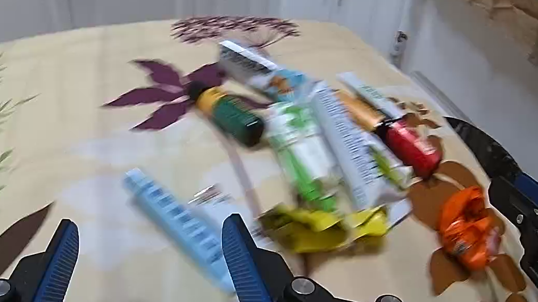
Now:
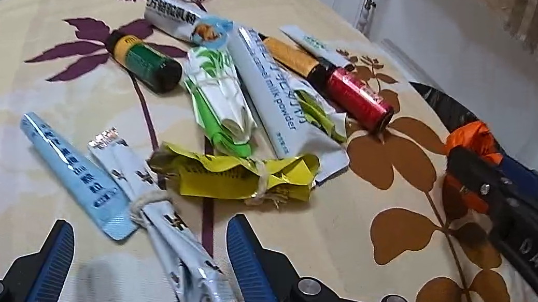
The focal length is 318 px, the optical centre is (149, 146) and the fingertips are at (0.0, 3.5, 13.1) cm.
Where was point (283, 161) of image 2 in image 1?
[362, 213]
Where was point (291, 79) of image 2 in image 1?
[364, 135]
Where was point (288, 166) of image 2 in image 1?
[368, 218]
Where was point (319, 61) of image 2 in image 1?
[376, 111]
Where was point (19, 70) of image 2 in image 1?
[98, 115]
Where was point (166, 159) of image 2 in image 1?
[273, 217]
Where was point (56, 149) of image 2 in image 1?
[168, 207]
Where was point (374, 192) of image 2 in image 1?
[430, 232]
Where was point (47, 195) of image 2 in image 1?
[156, 251]
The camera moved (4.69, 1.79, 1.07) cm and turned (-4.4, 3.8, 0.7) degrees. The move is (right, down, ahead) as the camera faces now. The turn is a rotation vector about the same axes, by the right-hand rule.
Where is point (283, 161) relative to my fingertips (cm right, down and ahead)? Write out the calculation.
Same point in image 1: (362, 213)
Lens distortion: too large to triangulate
Depth by eye ≈ 15.1 cm
Right of the camera ≈ 6.8 cm
Down from the camera ≈ 0.7 cm
Offset = (right, down, depth) - fingertips = (6.8, 0.7, 15.1) - (0.0, 3.5, 13.1) = (6.8, -2.8, 2.0) cm
Between the fingers? no
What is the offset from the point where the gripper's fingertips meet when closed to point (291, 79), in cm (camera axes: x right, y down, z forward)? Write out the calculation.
Same point in image 1: (364, 135)
Lens distortion: too large to triangulate
Depth by eye ≈ 19.2 cm
Right of the camera ≈ 9.4 cm
Down from the camera ≈ -4.4 cm
Offset = (right, down, depth) - fingertips = (9.4, -4.4, 19.2) - (0.0, 3.5, 13.1) = (9.4, -7.9, 6.1) cm
Between the fingers? no
